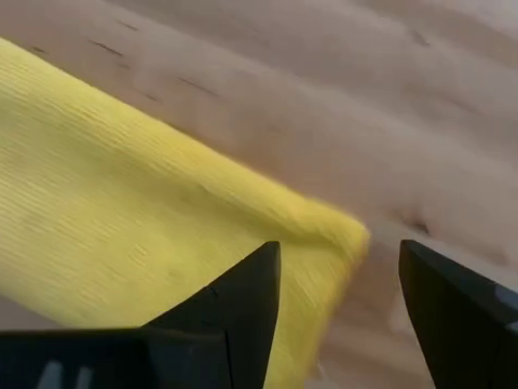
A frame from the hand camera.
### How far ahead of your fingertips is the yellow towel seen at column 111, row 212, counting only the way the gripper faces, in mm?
Approximately 46 mm

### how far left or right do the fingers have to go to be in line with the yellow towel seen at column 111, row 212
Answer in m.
Left by 0.099 m

